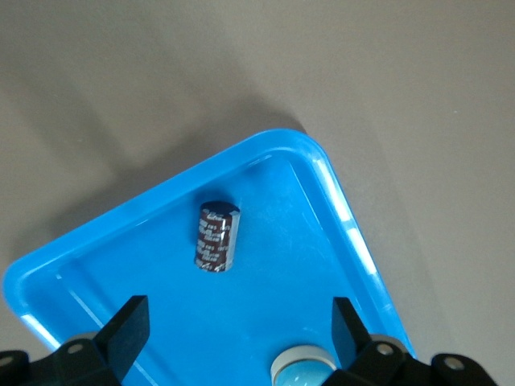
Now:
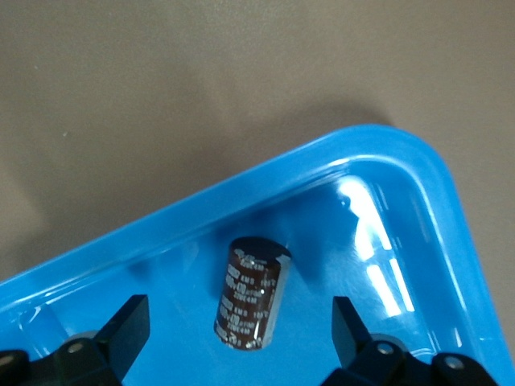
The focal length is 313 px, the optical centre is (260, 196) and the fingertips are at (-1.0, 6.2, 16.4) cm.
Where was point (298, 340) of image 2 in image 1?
[250, 266]
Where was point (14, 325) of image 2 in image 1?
[52, 276]
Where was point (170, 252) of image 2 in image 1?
[161, 214]
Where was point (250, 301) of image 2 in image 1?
[215, 240]
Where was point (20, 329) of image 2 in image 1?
[58, 279]
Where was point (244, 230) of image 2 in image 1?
[208, 197]
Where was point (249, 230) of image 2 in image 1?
[211, 197]
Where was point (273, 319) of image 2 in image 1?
[232, 251]
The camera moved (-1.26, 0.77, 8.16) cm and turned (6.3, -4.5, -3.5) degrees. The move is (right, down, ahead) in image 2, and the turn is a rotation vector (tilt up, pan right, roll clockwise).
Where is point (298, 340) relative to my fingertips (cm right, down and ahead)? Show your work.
In image 1: (250, 266)
Lens distortion: small
With the camera's turn undone = (250, 266) rotated by (-6.3, 4.5, 3.5) degrees = (269, 303)
Disparity in y = 303 - 340 = -37 px
Pixels from centre = 303 - 196 = 107 px
Depth = (focal length × move down - pixels from centre × move ahead) / disparity = (313 × 0.77 - 107 × 8.16) / (-37) = (241.01 - 873.12) / (-37) = -632.11 / (-37) = 17.1 cm
Right of the camera = (x - centre x) × depth / focal length = (298 - 260) × 17.1 / 313 = 2.1 cm
Down from the camera = (y - centre y) × depth / focal length = (340 - 196) × 17.1 / 313 = 7.9 cm
Offset = (right, down, depth) - fingertips = (2.1, 7.9, 17.1) - (-1.0, 6.2, 16.4) = (3.1, 1.7, 0.7) cm
Between the fingers? no
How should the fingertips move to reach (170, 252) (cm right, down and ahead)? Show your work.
In image 1: (161, 214)
Lens distortion: small, but the parallax is too slight for a reliable depth
Depth by eye ≈ 16.2 cm
Right of the camera = (x - centre x) × depth / focal length = (170 - 260) × 16.2 / 313 = -4.7 cm
Down from the camera = (y - centre y) × depth / focal length = (252 - 196) × 16.2 / 313 = 2.9 cm
Offset = (right, down, depth) - fingertips = (-4.7, 2.9, 16.2) - (-1.0, 6.2, 16.4) = (-3.7, -3.3, -0.2) cm
Between the fingers? no
